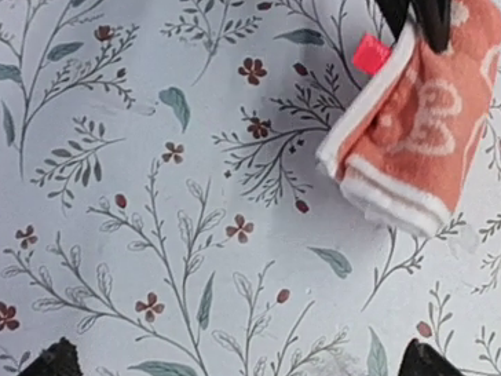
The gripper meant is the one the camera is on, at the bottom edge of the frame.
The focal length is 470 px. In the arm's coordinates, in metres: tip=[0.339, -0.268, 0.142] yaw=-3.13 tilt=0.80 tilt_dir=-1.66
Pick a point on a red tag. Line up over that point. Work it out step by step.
Red tag: pixel (370, 57)
Going straight down, the gripper lands at: (212, 329)
Error right in the image ~ 0.072 m
Error up in the image ~ 0.127 m
Image right, in the arm's axes = (cos(yaw), sin(yaw)) = (cos(-3.13), sin(-3.13)) = (-1.000, -0.012)
Image up, in the arm's axes = (-sin(yaw), cos(yaw)) = (0.012, -1.000)
Move = error right * image right + error up * image up = 0.072 * (-1.000, -0.012) + 0.127 * (0.012, -1.000) = (-0.070, -0.128) m
Goal = tip + move = (0.339, -0.268) + (-0.070, -0.128) = (0.269, -0.396) m
Length of the move = sqrt((-0.070)**2 + (-0.128)**2) = 0.146 m
Lined up before the move (within 0.02 m)? 0.146 >= 0.02, so no
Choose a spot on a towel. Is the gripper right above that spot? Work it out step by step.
Towel: pixel (398, 153)
Going straight down, the gripper lands at: (212, 329)
Error right in the image ~ 0.082 m
Error up in the image ~ 0.079 m
Image right, in the arm's axes = (cos(yaw), sin(yaw)) = (cos(-3.13), sin(-3.13)) = (-1.000, -0.012)
Image up, in the arm's axes = (-sin(yaw), cos(yaw)) = (0.012, -1.000)
Move = error right * image right + error up * image up = 0.082 * (-1.000, -0.012) + 0.079 * (0.012, -1.000) = (-0.081, -0.080) m
Goal = tip + move = (0.339, -0.268) + (-0.081, -0.080) = (0.258, -0.348) m
Length of the move = sqrt((-0.081)**2 + (-0.080)**2) = 0.114 m
Lined up (within 0.02 m)? 0.114 >= 0.02, so no
